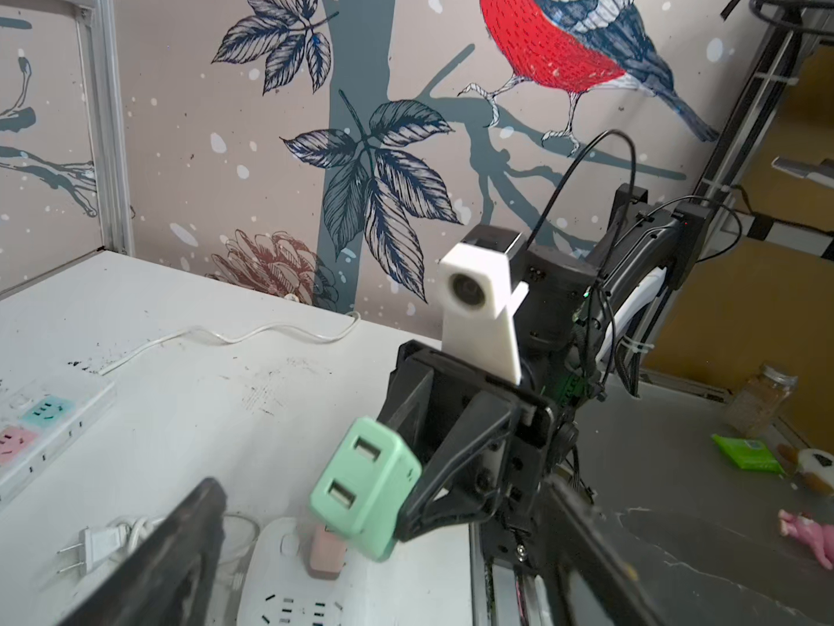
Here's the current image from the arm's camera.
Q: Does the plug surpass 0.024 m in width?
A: yes
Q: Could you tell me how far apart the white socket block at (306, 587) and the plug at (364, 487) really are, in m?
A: 0.239
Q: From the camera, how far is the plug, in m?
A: 0.150
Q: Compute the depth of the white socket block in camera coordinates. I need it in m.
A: 0.317
